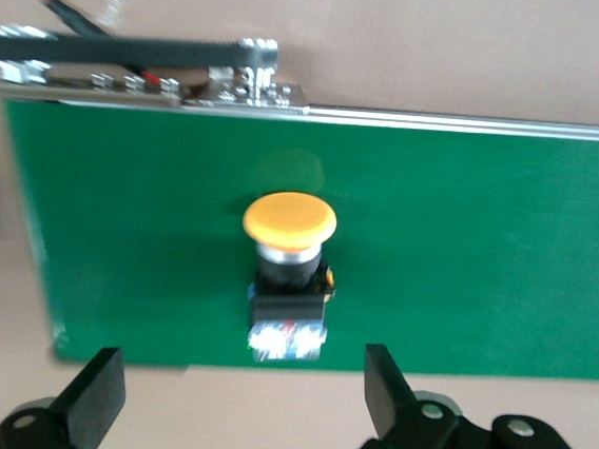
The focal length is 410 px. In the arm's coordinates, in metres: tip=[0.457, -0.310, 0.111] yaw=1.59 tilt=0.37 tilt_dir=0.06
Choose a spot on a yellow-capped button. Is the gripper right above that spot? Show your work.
Yellow-capped button: at (289, 265)
Spot straight below the gripper: (248, 305)
Offset right in the picture ≈ 0.019 m
Offset up in the picture ≈ 0.021 m
Picture right, in the arm's axes = (cos(yaw), sin(yaw)) = (cos(1.59), sin(1.59)) = (-0.019, 1.000)
Picture up, in the arm's axes = (-sin(yaw), cos(yaw)) = (-1.000, -0.019)
Move = offset right × picture right + offset up × picture up = 0.019 × (-0.019, 1.000) + 0.021 × (-1.000, -0.019) = (-0.021, 0.019) m
New position = tip + move = (0.457, -0.310) + (-0.021, 0.019) = (0.436, -0.291) m
Distance to move = √((-0.021)² + 0.019²) = 0.028 m
Lined up (within 0.02 m)? 0.028 ≥ 0.02, so no
